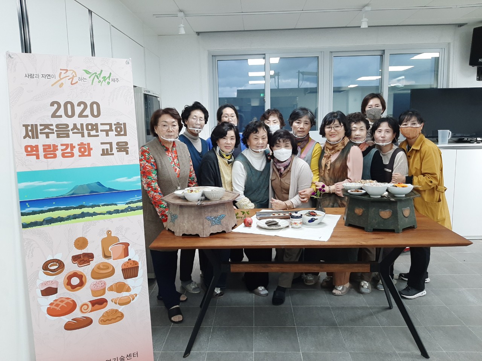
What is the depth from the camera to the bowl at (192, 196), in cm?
226.2
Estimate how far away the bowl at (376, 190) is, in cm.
222.6
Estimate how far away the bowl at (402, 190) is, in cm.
222.4
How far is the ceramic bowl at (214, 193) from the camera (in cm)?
227.4
